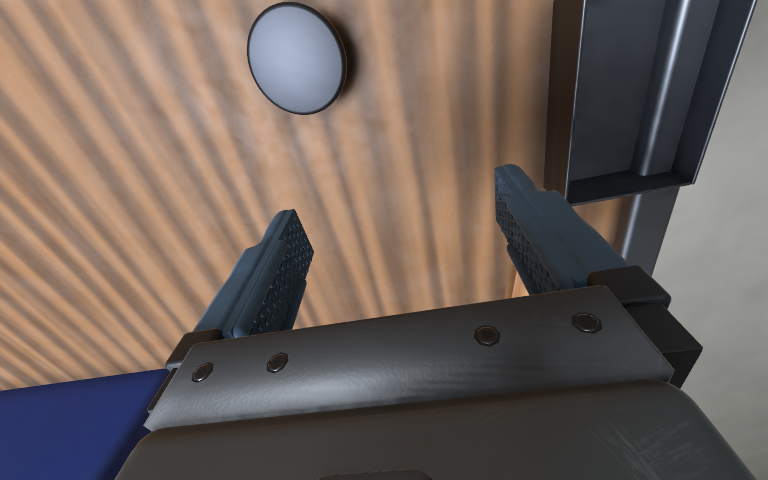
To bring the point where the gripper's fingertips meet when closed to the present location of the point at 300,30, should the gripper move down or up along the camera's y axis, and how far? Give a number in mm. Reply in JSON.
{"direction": "up", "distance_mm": 168}

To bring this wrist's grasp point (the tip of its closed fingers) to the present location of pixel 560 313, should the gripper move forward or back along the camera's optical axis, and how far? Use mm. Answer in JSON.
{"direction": "back", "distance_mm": 94}

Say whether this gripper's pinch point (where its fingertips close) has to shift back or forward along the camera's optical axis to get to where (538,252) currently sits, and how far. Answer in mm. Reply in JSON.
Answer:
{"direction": "back", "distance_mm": 61}

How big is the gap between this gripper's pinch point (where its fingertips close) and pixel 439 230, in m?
0.274

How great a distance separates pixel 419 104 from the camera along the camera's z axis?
330 mm

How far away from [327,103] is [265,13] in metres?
0.084

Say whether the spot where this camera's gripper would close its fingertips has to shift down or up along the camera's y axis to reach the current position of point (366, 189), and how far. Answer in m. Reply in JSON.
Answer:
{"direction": "up", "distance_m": 0.050}

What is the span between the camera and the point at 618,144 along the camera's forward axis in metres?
0.345

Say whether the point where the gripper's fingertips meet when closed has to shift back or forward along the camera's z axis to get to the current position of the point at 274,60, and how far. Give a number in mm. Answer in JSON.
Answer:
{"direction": "forward", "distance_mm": 127}

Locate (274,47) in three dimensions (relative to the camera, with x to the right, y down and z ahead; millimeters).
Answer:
(-97, -171, 274)

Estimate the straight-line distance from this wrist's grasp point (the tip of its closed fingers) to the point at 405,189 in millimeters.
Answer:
239

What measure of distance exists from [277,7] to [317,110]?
3.31 inches

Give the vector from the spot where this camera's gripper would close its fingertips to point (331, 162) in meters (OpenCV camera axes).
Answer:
(-0.068, -0.079, 0.215)

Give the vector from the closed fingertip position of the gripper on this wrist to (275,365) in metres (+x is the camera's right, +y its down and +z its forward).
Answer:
(-0.028, 0.039, -0.088)

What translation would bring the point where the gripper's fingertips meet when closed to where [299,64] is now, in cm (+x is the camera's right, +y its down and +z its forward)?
(-8.3, -14.6, 12.8)

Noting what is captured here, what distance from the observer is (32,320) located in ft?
1.762

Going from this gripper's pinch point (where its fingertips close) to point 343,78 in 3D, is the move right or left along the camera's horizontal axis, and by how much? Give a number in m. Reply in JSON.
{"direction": "left", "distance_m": 0.043}

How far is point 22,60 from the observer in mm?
315

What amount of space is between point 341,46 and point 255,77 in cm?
8.5

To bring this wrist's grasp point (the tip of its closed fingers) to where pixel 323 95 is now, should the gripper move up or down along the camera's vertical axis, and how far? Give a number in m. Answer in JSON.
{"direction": "up", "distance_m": 0.125}
